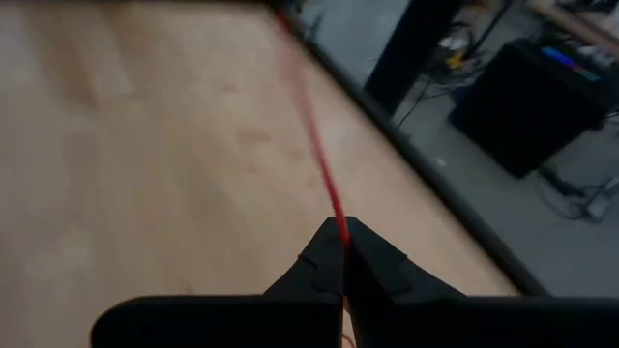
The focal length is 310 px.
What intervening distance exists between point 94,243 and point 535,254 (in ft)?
6.27

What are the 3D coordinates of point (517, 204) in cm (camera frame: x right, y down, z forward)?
(119.7, 16.6, 181.6)

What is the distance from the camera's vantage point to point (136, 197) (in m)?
0.31

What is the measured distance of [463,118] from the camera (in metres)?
2.03

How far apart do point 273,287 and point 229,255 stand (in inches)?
10.01

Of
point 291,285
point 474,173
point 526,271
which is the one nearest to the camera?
point 291,285

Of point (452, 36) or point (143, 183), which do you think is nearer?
point (143, 183)

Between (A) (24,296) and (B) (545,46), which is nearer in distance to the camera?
(A) (24,296)

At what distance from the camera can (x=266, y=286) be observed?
0.954ft

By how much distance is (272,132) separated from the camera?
42.0 centimetres

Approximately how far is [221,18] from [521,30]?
2732 millimetres

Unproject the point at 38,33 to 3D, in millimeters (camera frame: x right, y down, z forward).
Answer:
(-356, -185, 405)

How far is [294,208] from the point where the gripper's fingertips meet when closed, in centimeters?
24.9

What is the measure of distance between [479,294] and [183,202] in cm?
34.2

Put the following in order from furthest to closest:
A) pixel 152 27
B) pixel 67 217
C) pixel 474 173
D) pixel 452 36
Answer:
pixel 452 36 → pixel 474 173 → pixel 152 27 → pixel 67 217

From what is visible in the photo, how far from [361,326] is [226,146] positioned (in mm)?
333

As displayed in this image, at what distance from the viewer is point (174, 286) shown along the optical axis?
0.27m

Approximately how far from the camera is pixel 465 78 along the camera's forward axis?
2.33 metres

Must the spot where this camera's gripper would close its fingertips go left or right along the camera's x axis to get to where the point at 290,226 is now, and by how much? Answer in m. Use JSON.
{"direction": "left", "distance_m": 0.034}

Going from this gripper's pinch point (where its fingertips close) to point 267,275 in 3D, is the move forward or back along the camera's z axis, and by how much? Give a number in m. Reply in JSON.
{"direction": "forward", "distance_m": 0.188}

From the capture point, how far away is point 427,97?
227.2cm

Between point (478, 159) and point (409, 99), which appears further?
point (409, 99)

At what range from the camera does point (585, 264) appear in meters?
1.66

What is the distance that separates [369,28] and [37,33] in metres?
2.78

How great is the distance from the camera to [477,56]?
96.76 inches

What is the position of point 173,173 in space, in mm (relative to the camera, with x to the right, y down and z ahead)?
(-149, -3, 336)

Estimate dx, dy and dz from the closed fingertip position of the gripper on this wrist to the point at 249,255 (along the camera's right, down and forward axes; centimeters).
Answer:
(-7.2, 5.9, 19.5)
